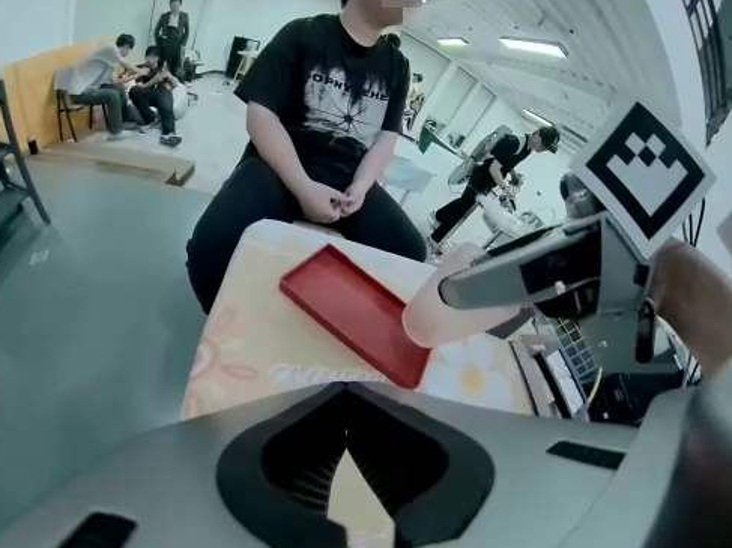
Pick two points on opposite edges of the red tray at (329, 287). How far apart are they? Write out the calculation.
Physical span ≈ 20.5 cm
Edge pixels: (301, 264), (426, 365)
Span in pixels = √((426 - 301)² + (365 - 264)²) = 161 px
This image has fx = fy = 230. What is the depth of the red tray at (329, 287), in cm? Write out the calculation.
Depth = focal length × physical span / span in pixels = 230 × 20.5 / 161 = 29.3 cm
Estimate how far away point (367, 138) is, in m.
0.638
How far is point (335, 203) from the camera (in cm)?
56.5
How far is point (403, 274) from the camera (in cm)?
37.0
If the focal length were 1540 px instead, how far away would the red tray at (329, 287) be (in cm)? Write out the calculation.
Depth = focal length × physical span / span in pixels = 1540 × 20.5 / 161 = 196.1 cm
